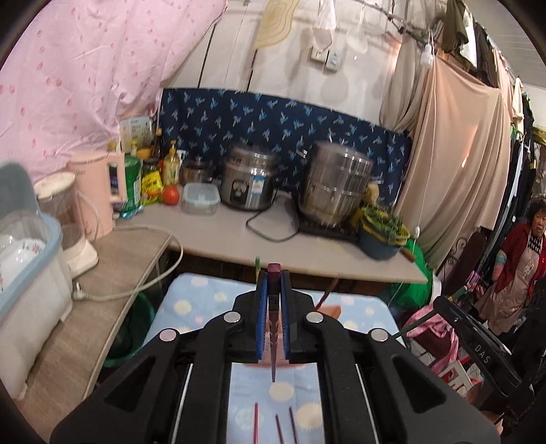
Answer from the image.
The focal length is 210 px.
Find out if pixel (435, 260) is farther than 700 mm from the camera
yes

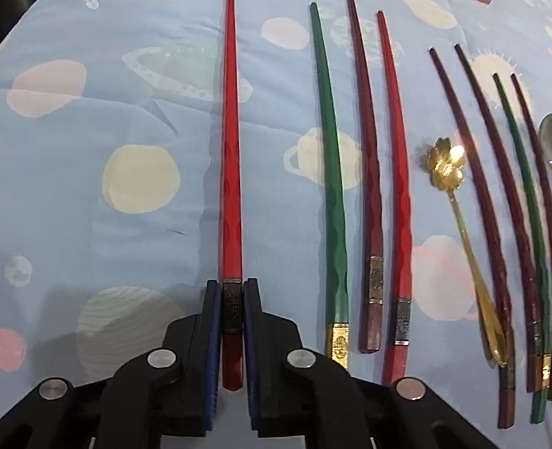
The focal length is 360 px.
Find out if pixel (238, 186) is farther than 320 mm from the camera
no

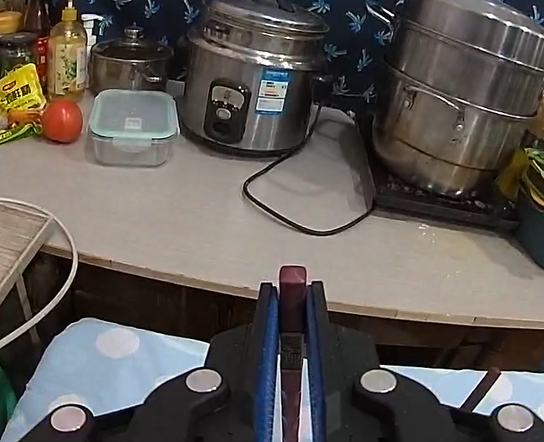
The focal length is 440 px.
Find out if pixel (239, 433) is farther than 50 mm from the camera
yes

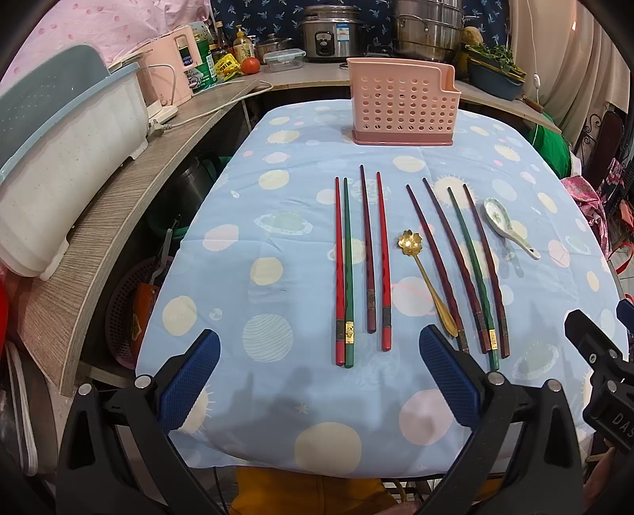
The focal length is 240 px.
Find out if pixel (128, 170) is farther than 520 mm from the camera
no

